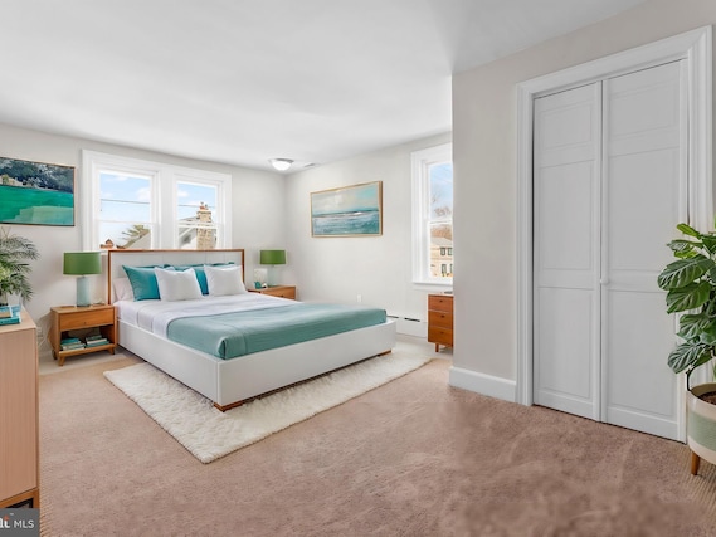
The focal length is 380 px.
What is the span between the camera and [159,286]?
4.48m

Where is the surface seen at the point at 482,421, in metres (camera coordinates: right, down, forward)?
(0.83, 1.03, 2.53)

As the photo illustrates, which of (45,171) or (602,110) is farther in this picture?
(45,171)

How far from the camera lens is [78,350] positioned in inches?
154

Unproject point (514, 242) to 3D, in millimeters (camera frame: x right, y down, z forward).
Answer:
(1152, -196, 2793)

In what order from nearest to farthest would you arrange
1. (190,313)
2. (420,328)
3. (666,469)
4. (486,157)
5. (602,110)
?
(666,469) < (602,110) < (486,157) < (190,313) < (420,328)

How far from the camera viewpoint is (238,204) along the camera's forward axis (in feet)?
19.7

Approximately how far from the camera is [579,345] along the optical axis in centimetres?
257

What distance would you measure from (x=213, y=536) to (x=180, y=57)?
2927 millimetres

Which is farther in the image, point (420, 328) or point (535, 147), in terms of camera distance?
point (420, 328)

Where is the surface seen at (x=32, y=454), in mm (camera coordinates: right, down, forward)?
(-1379, 788, 1581)

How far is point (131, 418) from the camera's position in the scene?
260 cm

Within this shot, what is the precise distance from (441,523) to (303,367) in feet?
5.93

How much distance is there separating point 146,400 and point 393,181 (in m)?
3.78

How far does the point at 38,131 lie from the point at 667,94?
18.7 feet

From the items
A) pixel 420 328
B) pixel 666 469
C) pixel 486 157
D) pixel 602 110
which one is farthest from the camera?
pixel 420 328

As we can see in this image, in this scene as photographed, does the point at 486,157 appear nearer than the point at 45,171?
Yes

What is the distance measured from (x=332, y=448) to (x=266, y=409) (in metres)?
0.73

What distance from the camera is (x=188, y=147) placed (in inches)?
191

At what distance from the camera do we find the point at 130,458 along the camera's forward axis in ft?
6.89

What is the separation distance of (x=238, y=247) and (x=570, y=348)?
4.89m

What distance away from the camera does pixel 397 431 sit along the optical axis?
2420 mm

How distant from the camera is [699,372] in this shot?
211 cm
